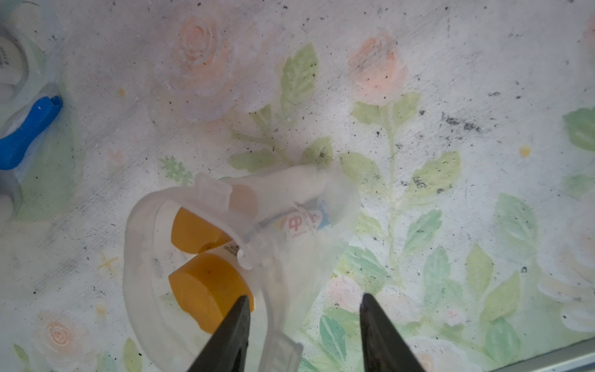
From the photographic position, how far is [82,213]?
278 millimetres

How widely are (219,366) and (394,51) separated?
20.5 centimetres

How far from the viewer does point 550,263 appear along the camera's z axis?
0.20 m

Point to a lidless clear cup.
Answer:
(207, 194)

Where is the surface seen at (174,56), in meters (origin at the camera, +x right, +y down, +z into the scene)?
(-0.107, -0.106, 0.215)

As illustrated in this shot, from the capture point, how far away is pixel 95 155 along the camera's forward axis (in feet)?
0.84

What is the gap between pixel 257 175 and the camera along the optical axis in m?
0.23

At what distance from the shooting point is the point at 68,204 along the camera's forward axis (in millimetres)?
279

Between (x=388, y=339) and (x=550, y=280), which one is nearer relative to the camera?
(x=388, y=339)

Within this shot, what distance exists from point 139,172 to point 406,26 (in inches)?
10.60

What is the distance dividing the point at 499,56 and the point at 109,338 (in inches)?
18.92

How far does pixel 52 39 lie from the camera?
23.3cm

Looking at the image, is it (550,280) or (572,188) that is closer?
(572,188)

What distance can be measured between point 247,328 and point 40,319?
0.40 metres

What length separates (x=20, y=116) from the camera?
26.1cm

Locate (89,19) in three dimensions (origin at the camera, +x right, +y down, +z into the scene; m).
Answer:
(-0.185, -0.140, 0.221)

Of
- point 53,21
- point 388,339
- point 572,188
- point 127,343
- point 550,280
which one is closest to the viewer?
point 388,339

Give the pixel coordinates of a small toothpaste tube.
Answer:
(302, 220)

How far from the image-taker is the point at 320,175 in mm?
211
